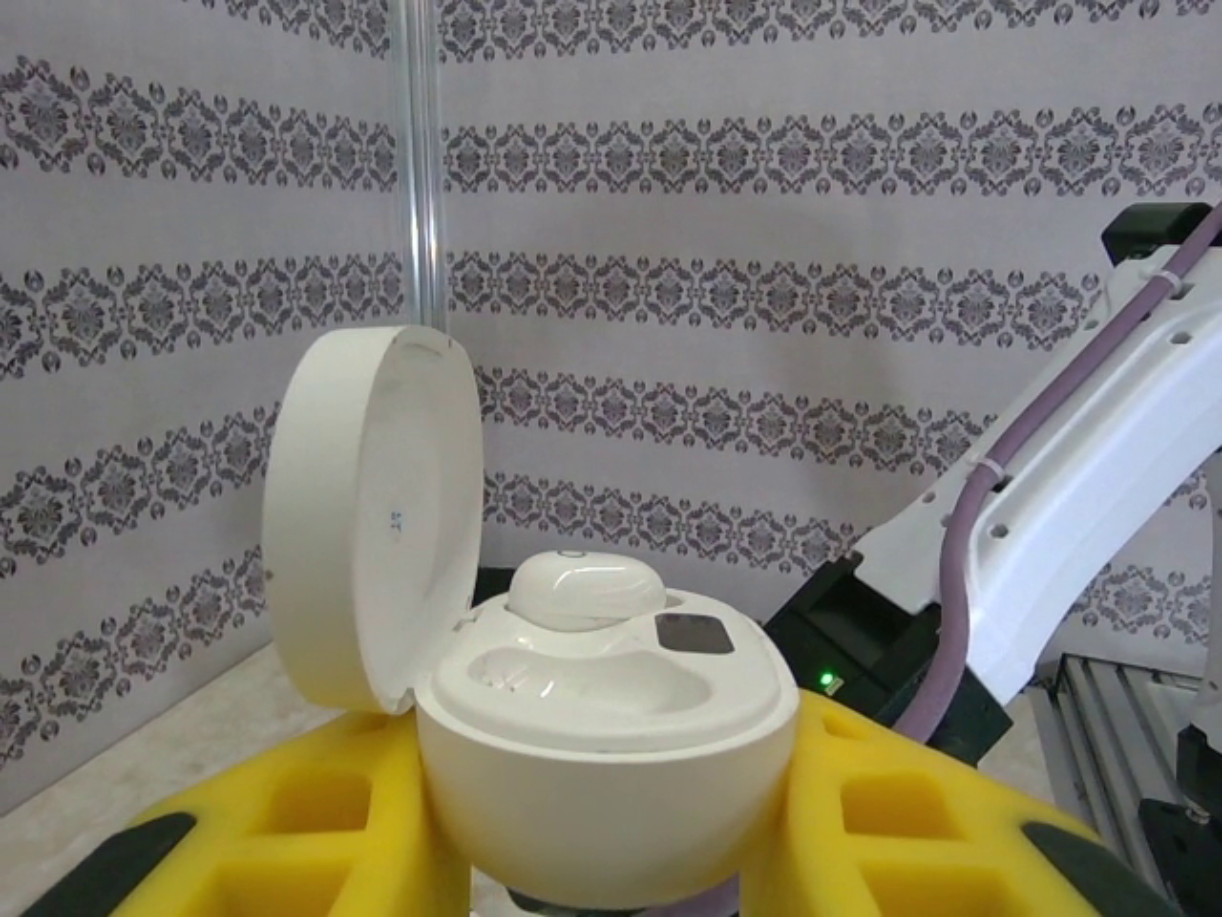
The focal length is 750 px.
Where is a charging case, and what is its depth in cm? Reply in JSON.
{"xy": [611, 767], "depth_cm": 6.1}
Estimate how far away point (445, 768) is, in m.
0.068
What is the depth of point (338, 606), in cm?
6.2
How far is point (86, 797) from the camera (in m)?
0.548
